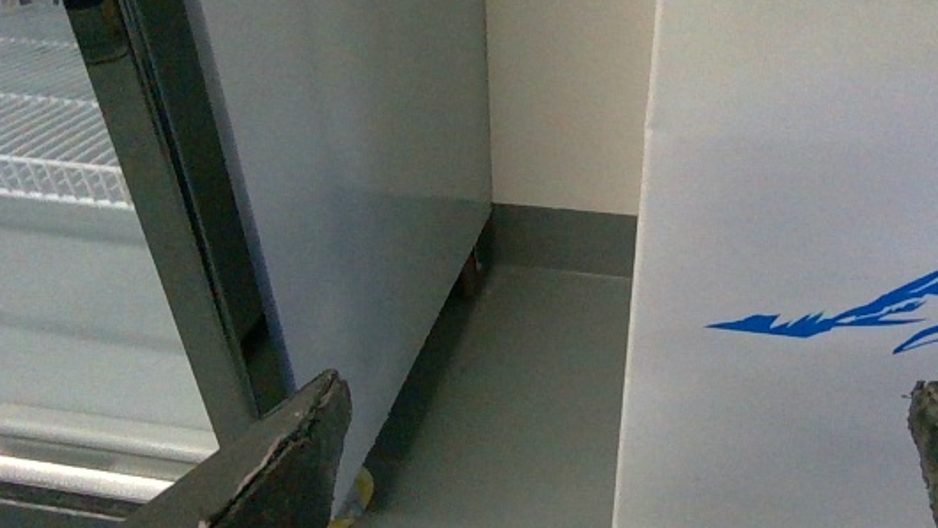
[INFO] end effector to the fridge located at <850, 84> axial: 0.142 m
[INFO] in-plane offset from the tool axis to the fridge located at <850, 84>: right: 0.081 m and up: 0.004 m
